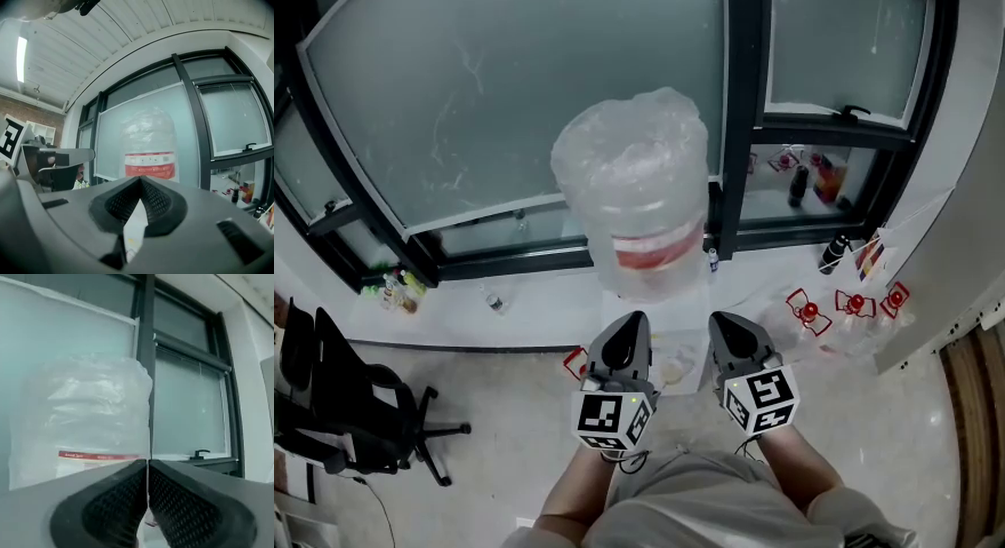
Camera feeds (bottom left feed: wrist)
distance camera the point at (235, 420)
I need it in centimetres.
126.3 cm
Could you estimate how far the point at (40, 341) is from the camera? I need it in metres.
0.748 m
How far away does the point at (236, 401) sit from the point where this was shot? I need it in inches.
50.6 in
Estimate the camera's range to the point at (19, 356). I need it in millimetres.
695 mm
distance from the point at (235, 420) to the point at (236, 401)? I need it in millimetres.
153 mm
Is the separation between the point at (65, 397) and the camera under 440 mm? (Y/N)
Y
